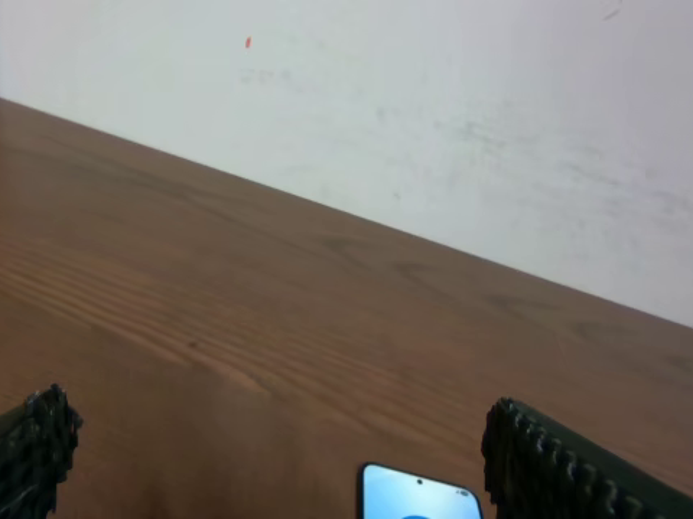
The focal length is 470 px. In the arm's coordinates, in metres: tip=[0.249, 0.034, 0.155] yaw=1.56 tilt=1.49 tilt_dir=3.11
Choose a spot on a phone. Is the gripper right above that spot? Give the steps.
Phone: pixel (399, 495)
Where the gripper would land: below the picture
Gap right in the picture ≈ 0.112 m
Gap up in the picture ≈ 0.100 m
Picture right, in the arm's axes = (cos(yaw), sin(yaw)) = (cos(1.56), sin(1.56)) = (0.011, 1.000)
Picture up, in the arm's axes = (-sin(yaw), cos(yaw)) = (-1.000, 0.011)
Move = gap right * picture right + gap up * picture up = 0.112 * (0.011, 1.000) + 0.100 * (-1.000, 0.011) = (-0.099, 0.113) m
Target = tip + move = (0.249, 0.034) + (-0.099, 0.113) = (0.150, 0.147) m
Length of the move = sqrt((-0.099)^2 + 0.113^2) = 0.150 m
Lined up (within 0.02 m)? 0.150 >= 0.02, so no
